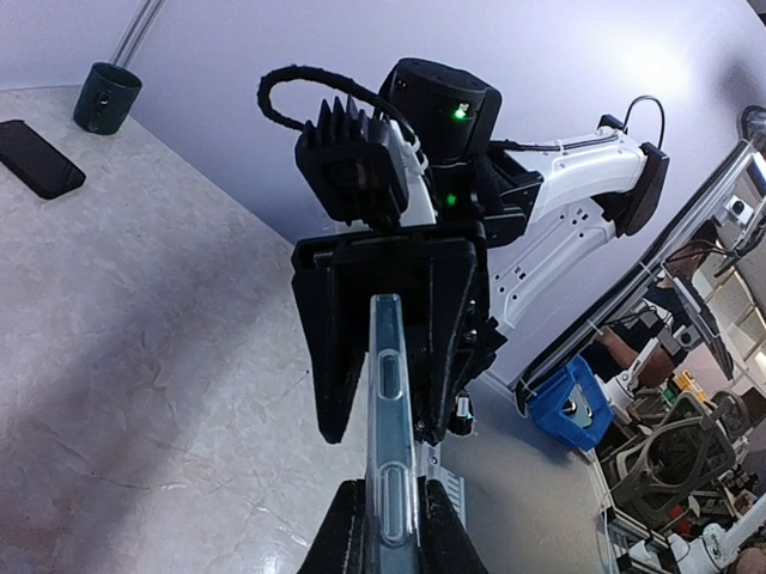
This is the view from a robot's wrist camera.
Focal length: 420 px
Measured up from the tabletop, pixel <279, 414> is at 0.0 in.
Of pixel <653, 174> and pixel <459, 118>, pixel <653, 174> is higher.
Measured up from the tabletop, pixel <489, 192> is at 10.6 in.
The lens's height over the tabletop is 11.1 in.
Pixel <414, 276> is 8.6 in above the tabletop.
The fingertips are 8.4 in off the tabletop.
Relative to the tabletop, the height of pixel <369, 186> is 9.7 in.
